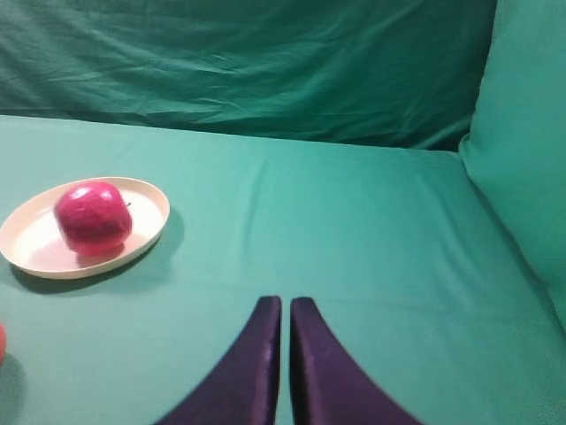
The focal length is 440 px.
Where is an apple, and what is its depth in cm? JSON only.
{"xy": [93, 216], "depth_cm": 45.4}
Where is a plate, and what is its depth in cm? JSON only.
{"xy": [32, 243], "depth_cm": 50.7}
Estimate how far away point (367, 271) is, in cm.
48.4
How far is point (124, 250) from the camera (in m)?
0.494
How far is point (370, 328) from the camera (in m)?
0.420
